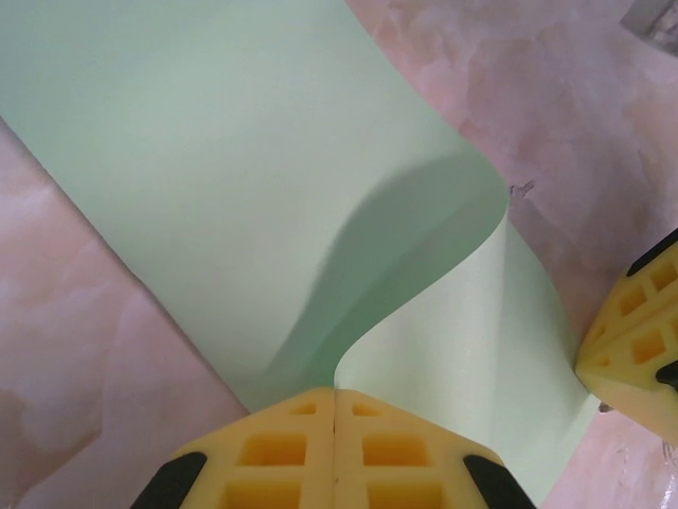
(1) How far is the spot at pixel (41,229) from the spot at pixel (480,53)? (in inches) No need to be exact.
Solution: 6
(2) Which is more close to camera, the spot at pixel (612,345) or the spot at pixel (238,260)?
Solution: spot at pixel (238,260)
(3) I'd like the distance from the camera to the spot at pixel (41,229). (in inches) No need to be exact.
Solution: 3
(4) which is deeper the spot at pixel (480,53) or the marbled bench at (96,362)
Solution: spot at pixel (480,53)
